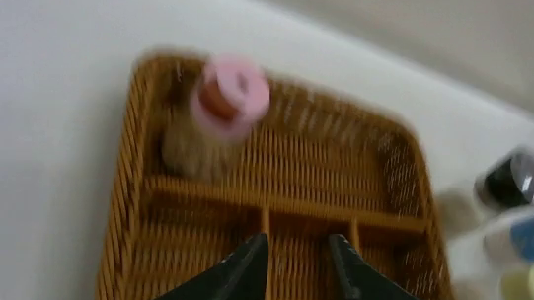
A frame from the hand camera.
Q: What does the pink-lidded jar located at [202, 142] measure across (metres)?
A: 0.047 metres
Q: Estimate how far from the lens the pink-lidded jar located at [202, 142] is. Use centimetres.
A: 27.7 centimetres
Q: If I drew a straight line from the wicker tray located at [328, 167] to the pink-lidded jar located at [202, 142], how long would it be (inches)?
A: 6.6 inches
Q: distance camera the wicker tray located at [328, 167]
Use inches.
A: 16.3 inches
